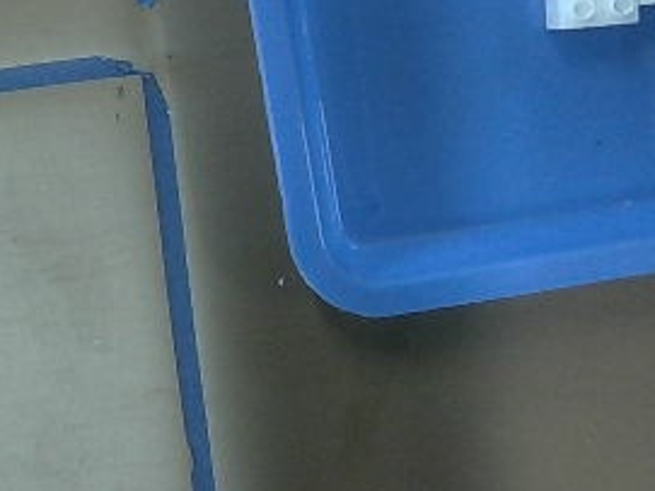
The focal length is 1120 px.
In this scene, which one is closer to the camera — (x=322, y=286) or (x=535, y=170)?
(x=322, y=286)

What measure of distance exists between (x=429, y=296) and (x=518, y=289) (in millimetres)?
37

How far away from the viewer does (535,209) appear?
0.50 meters

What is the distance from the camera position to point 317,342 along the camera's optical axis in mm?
500

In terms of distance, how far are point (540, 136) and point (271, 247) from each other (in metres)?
0.12

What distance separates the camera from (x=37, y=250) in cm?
47.8

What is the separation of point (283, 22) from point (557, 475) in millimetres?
238

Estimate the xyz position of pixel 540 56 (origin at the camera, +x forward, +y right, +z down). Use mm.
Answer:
(487, 90, -81)

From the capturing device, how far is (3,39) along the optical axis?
45.9 cm

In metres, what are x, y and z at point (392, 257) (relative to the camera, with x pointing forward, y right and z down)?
(0.486, 0.027, 0.005)

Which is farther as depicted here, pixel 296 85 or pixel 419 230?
pixel 419 230

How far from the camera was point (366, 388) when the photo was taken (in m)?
0.51

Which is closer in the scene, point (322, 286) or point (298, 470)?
point (322, 286)

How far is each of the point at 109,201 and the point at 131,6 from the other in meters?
0.09

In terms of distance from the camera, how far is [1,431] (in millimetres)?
491

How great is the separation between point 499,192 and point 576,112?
4.7 cm

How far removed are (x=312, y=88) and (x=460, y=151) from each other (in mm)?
70

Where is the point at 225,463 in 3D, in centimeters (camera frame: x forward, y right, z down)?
(50.5, -4.6, 9.6)

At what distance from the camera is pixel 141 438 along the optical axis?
499mm

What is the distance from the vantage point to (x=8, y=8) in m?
0.46

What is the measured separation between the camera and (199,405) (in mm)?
499
